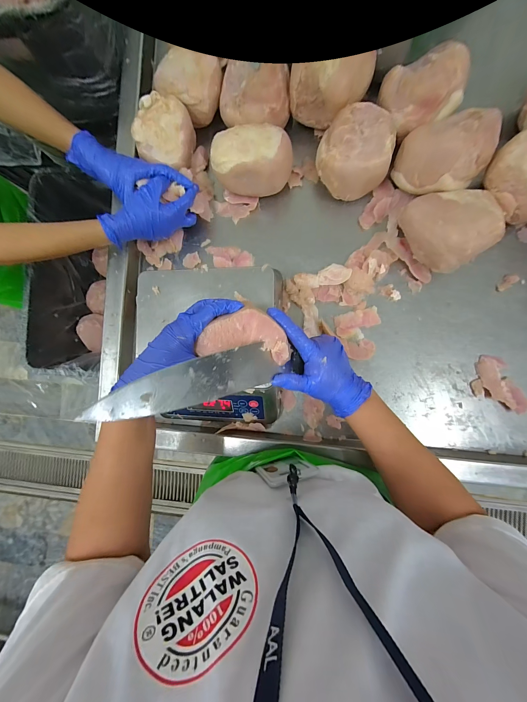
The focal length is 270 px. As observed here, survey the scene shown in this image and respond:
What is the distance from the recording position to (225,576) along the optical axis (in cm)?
20.0

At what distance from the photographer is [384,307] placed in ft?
1.651

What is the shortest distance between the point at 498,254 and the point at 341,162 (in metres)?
0.341

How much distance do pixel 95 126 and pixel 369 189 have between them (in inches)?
25.23

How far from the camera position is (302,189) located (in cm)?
53.6

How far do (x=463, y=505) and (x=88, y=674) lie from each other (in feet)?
1.225

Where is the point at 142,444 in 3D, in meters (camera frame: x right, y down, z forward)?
(-0.138, 0.108, 0.309)

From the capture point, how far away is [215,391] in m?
0.263

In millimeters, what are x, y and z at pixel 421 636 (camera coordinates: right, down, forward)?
(98, 176, 167)

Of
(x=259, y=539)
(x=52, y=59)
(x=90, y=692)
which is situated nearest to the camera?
(x=90, y=692)

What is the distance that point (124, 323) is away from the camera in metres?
0.521

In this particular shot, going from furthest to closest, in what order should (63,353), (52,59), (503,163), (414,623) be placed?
(63,353), (52,59), (503,163), (414,623)

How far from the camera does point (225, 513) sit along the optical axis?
26.1 cm

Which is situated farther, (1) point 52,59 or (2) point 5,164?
(2) point 5,164

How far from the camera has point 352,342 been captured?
503 millimetres

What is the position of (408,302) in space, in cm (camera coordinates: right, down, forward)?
(27.1, -9.0, 50.4)

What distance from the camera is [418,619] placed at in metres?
0.176

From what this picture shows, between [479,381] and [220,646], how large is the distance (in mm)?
521

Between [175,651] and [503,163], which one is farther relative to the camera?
[503,163]

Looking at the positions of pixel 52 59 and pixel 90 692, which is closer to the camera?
pixel 90 692

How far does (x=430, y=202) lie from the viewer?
16.55 inches

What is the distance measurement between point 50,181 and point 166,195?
17.75 inches

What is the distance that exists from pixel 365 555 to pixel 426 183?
530 mm
